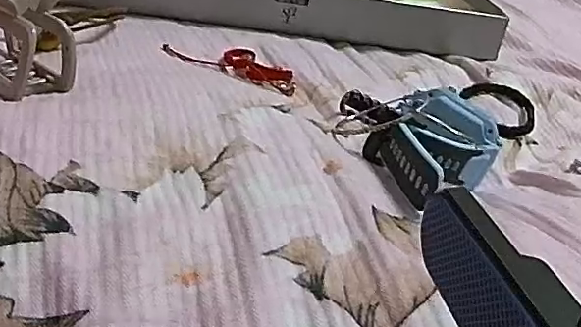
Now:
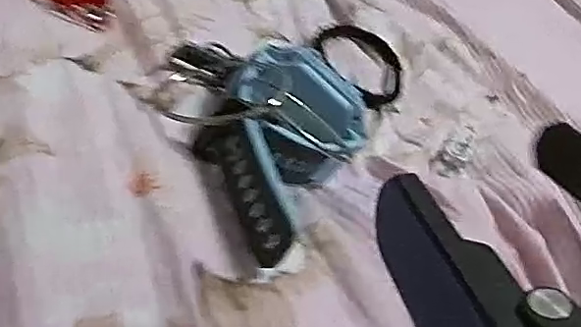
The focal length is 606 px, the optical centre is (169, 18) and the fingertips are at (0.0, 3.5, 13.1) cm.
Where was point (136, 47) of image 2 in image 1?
[317, 103]
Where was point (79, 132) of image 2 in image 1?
[282, 141]
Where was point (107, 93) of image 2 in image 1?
[299, 123]
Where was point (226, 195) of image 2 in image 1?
[392, 180]
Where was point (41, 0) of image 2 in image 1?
[242, 78]
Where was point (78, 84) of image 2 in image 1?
[277, 118]
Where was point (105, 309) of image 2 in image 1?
[310, 232]
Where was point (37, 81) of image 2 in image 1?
[248, 116]
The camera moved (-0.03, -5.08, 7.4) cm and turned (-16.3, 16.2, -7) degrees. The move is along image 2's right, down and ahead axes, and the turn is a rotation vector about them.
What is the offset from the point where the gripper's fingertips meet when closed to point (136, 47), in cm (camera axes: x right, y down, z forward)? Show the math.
Same point in image 1: (317, 103)
Lens distortion: small
With the camera's turn undone = (317, 103) rotated by (16.3, -16.2, 7) degrees = (141, -65)
Disparity in y = -65 - 47 = -112 px
Pixels from centre = -65 - 18 = -83 px
Depth = (focal length · move down - pixels from centre · move ahead) / disparity = (606 · (-5.08) - (-83) · 7.4) / (-112) = (-3078.48 - (-614.2)) / (-112) = -2464.28 / (-112) = 22.0 cm
Right of the camera = (x - centre x) · depth / focal length = (136 - 169) · 22.0 / 606 = -1.2 cm
Down from the camera = (y - centre y) · depth / focal length = (47 - 18) · 22.0 / 606 = 1.1 cm
Offset = (right, down, depth) - fingertips = (-1.2, 1.1, 22.0) - (0.0, 3.5, 13.1) = (-1.2, -2.4, 8.9) cm
Between the fingers? no
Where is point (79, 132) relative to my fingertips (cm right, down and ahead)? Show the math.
Same point in image 1: (282, 141)
Lens distortion: small
With the camera's turn undone = (282, 141) rotated by (16.3, -16.2, 7) degrees = (103, -32)
Disparity in y = -32 - 132 = -164 px
Pixels from centre = -32 - 18 = -50 px
Depth = (focal length · move down - pixels from centre · move ahead) / disparity = (606 · (-5.08) - (-50) · 7.4) / (-164) = (-3078.48 - (-370)) / (-164) = -2708.48 / (-164) = 16.5 cm
Right of the camera = (x - centre x) · depth / focal length = (79 - 169) · 16.5 / 606 = -2.5 cm
Down from the camera = (y - centre y) · depth / focal length = (132 - 18) · 16.5 / 606 = 3.1 cm
Offset = (right, down, depth) - fingertips = (-2.5, 3.1, 16.5) - (0.0, 3.5, 13.1) = (-2.5, -0.4, 3.4) cm
Between the fingers? no
